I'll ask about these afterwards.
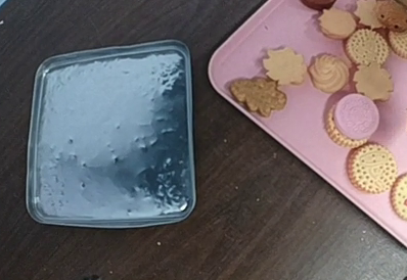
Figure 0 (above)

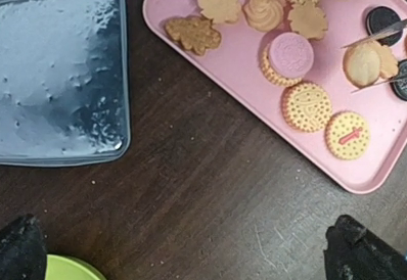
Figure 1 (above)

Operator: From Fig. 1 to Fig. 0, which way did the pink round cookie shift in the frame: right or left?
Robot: right
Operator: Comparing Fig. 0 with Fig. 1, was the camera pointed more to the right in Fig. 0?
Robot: no
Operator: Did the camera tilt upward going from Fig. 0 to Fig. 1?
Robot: no
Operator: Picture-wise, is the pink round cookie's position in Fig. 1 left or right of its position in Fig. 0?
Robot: left
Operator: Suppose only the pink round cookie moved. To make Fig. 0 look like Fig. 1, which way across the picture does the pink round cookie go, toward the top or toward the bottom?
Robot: toward the top
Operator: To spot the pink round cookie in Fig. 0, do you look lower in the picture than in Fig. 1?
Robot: yes
